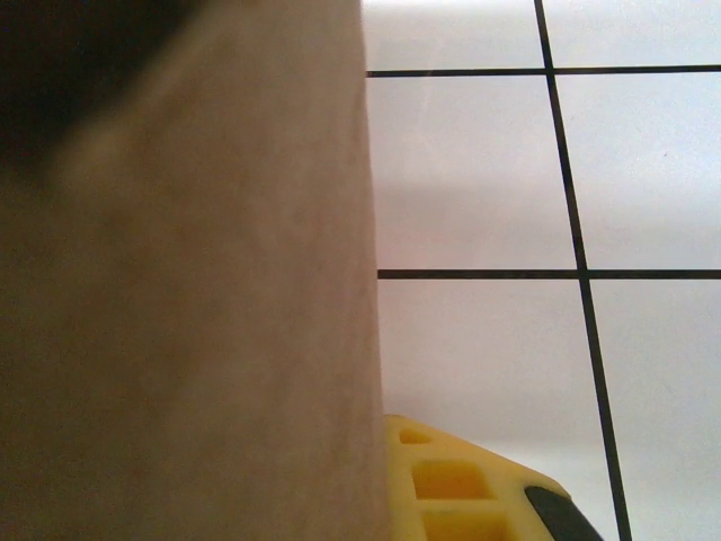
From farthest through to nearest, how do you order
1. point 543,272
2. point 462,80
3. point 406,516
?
point 462,80
point 543,272
point 406,516

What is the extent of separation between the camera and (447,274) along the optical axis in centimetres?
17.4

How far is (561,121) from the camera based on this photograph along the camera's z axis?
7.71 inches

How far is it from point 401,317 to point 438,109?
98 millimetres

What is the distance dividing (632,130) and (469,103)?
72 millimetres

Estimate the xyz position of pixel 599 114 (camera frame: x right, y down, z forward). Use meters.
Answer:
(0.107, -0.071, 0.196)

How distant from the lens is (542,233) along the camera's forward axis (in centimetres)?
17.8

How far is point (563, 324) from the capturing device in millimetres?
166

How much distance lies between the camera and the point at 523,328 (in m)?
0.166

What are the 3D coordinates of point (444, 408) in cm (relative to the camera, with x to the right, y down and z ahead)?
(3.0, 4.7, 15.8)

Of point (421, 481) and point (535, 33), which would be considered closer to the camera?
point (421, 481)

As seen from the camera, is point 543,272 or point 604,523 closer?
point 604,523

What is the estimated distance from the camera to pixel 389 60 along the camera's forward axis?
0.693ft

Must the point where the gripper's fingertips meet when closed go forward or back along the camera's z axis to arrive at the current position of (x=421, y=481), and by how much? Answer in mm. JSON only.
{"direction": "back", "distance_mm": 23}

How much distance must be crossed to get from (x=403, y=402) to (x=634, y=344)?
0.288 ft

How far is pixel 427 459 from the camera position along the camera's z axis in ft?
0.234

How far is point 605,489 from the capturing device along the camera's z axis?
0.146m

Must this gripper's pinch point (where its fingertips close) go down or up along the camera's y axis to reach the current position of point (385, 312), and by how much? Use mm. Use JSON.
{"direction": "up", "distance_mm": 20}

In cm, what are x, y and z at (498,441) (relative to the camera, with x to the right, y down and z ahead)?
(4.8, 5.7, 15.3)

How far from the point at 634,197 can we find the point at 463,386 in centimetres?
10.7

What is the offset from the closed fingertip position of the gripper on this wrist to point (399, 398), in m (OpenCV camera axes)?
(0.012, 0.010, 0.066)

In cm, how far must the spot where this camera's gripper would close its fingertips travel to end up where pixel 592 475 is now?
9.9

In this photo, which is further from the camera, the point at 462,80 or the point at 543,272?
the point at 462,80

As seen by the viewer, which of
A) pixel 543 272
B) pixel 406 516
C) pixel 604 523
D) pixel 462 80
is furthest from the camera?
pixel 462 80

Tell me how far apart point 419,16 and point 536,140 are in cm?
8.9

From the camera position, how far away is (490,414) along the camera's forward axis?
15.6 cm

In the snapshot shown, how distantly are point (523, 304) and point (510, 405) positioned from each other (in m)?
0.038
